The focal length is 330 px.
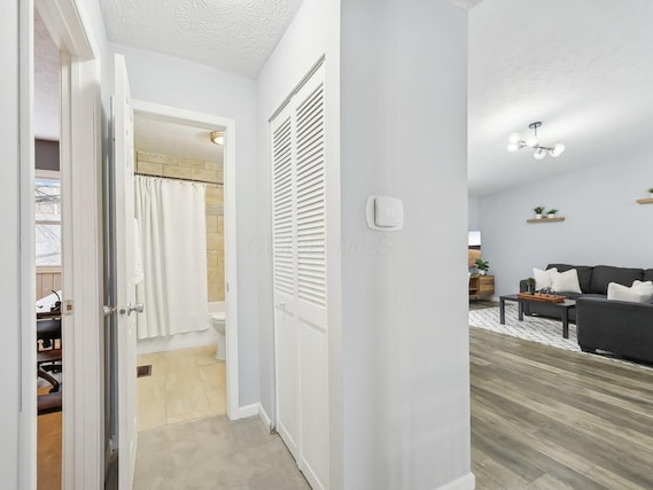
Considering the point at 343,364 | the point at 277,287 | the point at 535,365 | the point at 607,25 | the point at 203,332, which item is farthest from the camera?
the point at 203,332

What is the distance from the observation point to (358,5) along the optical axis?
132cm

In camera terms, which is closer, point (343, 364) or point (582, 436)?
point (343, 364)

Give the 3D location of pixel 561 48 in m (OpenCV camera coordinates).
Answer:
(1.90, -1.58, 2.74)

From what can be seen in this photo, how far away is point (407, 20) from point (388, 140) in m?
0.54

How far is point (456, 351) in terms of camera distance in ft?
5.15

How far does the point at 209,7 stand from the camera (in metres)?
1.68

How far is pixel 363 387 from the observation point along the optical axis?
1338 mm

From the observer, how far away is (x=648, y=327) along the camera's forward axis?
10.4ft

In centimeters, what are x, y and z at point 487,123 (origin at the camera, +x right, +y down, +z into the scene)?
(189, -144, 399)

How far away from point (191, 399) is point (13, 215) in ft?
7.50

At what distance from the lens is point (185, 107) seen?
7.07 feet

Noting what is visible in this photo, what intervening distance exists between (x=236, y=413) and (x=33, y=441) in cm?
165

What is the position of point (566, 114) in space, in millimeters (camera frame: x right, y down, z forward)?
(2794, -1526, 3964)

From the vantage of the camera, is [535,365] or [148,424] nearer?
[148,424]

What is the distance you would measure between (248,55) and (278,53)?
0.25 m

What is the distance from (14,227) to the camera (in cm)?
71

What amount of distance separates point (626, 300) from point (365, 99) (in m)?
3.93

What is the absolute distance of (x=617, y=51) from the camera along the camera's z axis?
2844mm

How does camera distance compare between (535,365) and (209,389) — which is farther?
(535,365)

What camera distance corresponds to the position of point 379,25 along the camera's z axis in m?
1.37

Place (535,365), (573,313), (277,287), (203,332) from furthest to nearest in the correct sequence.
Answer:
(573,313), (203,332), (535,365), (277,287)

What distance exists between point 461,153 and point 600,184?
5.95 m
